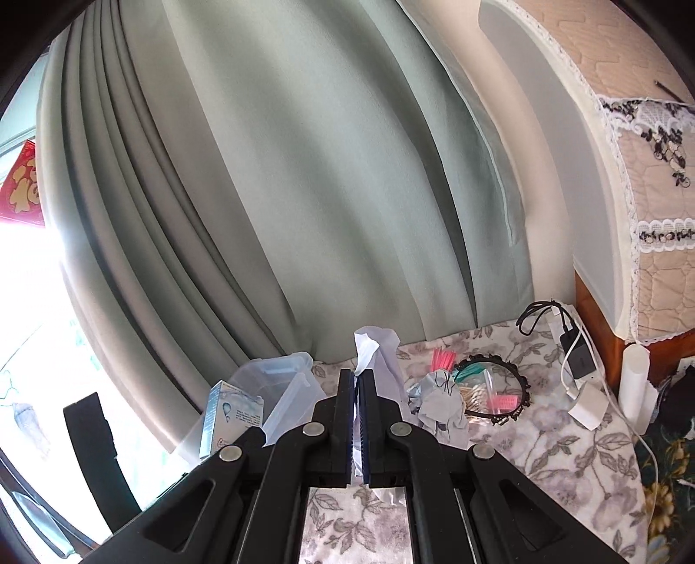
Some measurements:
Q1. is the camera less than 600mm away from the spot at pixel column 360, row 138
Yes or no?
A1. yes

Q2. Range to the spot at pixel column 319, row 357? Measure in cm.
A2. 69.4cm

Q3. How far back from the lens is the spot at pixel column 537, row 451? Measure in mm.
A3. 245mm

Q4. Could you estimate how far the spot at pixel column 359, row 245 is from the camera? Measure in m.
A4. 0.474m

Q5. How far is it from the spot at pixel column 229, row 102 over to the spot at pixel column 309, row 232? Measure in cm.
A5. 29.4cm

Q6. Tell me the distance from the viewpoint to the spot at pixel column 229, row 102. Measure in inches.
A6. 13.0in

